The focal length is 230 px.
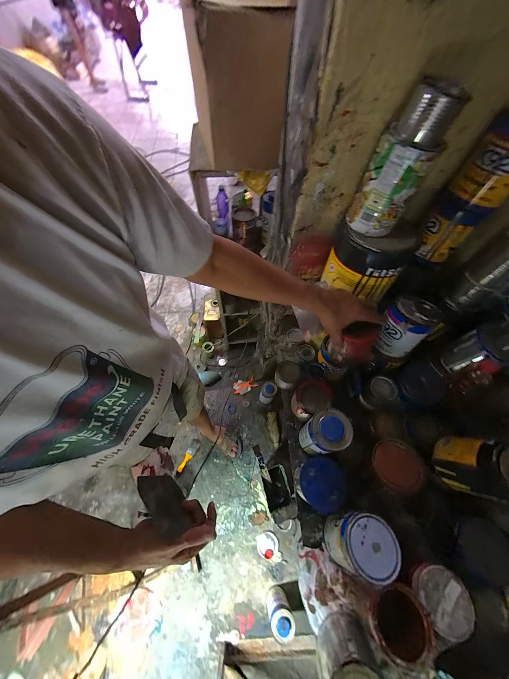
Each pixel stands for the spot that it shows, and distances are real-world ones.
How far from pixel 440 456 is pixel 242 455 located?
0.942 meters

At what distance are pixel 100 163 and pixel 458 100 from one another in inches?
17.90

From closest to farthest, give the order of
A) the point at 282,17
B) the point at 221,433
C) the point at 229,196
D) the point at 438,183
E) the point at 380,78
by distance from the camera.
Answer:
the point at 380,78 < the point at 282,17 < the point at 438,183 < the point at 229,196 < the point at 221,433

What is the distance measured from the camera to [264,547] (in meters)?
1.041

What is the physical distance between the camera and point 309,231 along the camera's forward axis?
1.801ft

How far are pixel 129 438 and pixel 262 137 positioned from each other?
0.792 metres

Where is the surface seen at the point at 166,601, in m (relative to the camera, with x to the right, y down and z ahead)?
(-0.366, 1.091, 0.949)

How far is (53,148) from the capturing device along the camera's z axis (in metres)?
0.151

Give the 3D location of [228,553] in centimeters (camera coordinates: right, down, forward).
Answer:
(-11.8, 96.6, 102.6)

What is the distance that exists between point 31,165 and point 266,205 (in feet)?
2.661

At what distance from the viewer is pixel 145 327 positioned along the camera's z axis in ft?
1.013

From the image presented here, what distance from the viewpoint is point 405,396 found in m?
0.574

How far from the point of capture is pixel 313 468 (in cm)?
51.0

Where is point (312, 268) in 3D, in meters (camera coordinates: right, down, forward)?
(0.165, -0.203, 0.652)

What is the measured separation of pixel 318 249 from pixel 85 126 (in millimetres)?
534

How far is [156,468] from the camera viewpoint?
415 millimetres

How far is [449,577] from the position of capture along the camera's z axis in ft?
1.381

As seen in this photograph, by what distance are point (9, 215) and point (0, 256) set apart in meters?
0.026

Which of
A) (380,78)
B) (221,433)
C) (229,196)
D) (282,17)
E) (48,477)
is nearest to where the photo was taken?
(48,477)

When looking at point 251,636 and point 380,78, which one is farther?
point 251,636

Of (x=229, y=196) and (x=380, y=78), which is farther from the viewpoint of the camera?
(x=229, y=196)

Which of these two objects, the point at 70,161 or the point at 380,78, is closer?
the point at 70,161

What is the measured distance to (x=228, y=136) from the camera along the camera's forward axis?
702 millimetres
